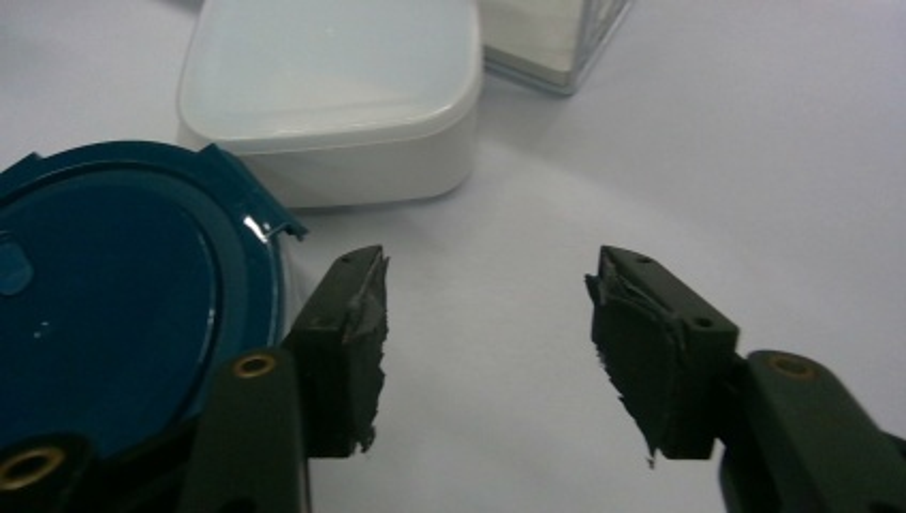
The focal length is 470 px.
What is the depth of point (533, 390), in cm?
18.8
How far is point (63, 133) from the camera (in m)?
0.275
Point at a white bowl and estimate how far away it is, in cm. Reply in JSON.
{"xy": [330, 97], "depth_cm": 17.7}
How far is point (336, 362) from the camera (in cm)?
7.3
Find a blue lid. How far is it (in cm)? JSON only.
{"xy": [101, 298], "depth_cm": 14.9}
